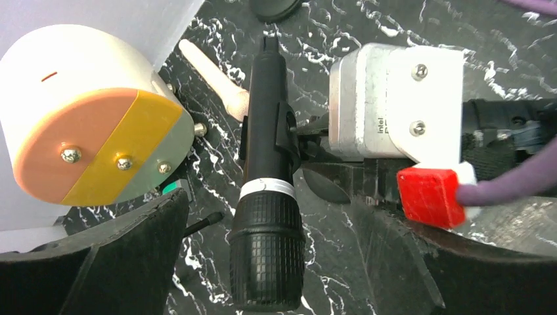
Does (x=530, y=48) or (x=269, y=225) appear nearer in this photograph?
(x=269, y=225)

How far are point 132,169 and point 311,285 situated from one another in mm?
329

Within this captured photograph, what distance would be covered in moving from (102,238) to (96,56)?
15.29 inches

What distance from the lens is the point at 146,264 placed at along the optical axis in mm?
99

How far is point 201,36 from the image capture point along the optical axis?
0.569m

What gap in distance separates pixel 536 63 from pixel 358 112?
369 mm

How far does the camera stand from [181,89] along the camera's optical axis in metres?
0.575

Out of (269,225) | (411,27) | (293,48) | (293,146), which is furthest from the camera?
(293,48)

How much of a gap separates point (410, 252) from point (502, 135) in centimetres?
11.1

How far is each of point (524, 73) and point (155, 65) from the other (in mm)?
630

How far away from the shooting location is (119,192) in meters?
0.476

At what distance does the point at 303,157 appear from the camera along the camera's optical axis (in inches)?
9.80

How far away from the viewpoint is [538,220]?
0.309 metres

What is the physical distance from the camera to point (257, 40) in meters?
0.506

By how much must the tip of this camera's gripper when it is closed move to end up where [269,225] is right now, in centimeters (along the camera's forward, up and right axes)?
(0.6, -1.8, 0.0)

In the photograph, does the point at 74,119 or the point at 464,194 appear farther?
the point at 74,119

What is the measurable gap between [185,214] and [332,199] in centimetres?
29.8

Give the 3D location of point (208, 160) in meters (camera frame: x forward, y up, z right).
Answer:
(0.523, 0.000, -0.119)

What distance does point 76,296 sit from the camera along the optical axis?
6.4cm

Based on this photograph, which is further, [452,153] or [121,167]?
[121,167]

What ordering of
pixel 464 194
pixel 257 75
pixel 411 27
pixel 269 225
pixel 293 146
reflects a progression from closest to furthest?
pixel 464 194 < pixel 269 225 < pixel 293 146 < pixel 257 75 < pixel 411 27

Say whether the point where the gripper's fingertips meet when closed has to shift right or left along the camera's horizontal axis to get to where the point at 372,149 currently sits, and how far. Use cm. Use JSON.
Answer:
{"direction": "right", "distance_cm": 3.7}

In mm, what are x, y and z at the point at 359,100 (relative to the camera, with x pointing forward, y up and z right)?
(99, 21, 30)

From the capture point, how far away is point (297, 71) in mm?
463

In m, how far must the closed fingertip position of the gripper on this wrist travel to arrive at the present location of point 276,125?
0.066

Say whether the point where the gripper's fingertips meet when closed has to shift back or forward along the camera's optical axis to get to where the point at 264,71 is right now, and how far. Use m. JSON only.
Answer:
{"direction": "forward", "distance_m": 0.082}

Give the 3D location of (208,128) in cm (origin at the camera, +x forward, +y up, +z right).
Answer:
(53.2, 5.9, -12.1)
